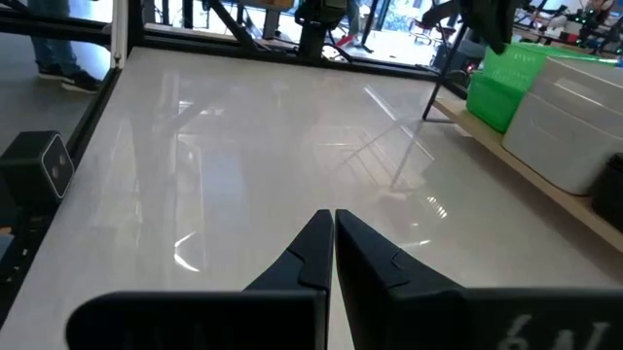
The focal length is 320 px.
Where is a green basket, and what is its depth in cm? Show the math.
Position in the image: (494, 98)
Endpoints: (482, 119), (499, 83)
Apparent size = sqrt((499 - 482)^2 + (119 - 83)^2) = 40 px
Actual size: about 6.2 cm
Distance from the camera = focal length * actual size / apparent size = 320 * 6.2 / 40 = 49.6 cm
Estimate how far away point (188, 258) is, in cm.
25.6
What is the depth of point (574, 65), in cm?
38.5
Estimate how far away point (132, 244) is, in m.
0.255
